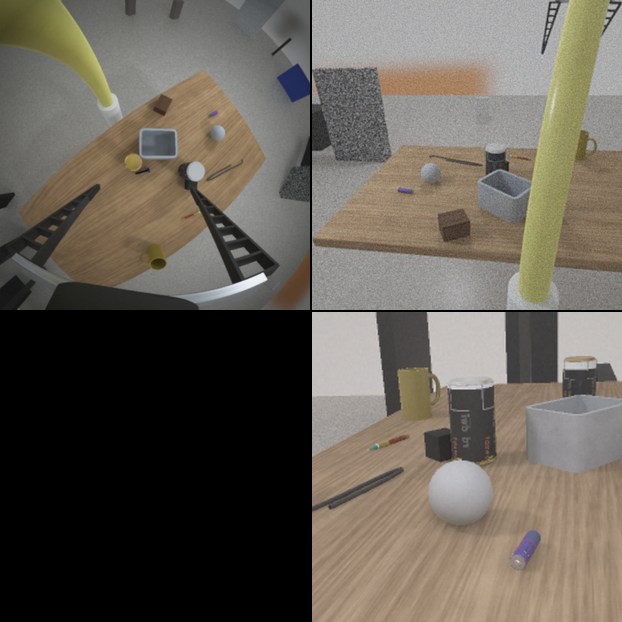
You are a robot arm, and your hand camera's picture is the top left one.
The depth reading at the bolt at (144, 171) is 0.534 m.
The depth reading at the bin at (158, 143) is 0.560 m.
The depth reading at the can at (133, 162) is 0.412 m.
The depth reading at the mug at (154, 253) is 0.443 m.
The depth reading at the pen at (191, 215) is 0.542 m.
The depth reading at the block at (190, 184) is 0.521 m.
